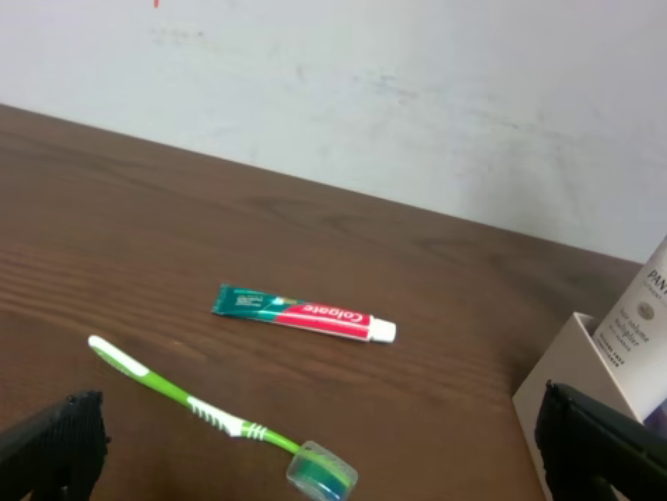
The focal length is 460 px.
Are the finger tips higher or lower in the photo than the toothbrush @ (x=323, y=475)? In the photo, the finger tips appear higher than the toothbrush @ (x=323, y=475).
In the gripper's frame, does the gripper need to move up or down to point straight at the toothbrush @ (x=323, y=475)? The gripper should go down.
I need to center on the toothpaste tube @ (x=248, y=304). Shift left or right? left
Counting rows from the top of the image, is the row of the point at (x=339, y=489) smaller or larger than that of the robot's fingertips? The row number is larger for the point at (x=339, y=489).
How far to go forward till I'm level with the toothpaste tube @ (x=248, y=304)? About 235 mm along the axis.
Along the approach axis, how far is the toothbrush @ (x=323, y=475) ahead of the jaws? About 100 mm.
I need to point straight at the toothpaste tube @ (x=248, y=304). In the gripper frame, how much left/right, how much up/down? It's 51 mm left and 126 mm down.
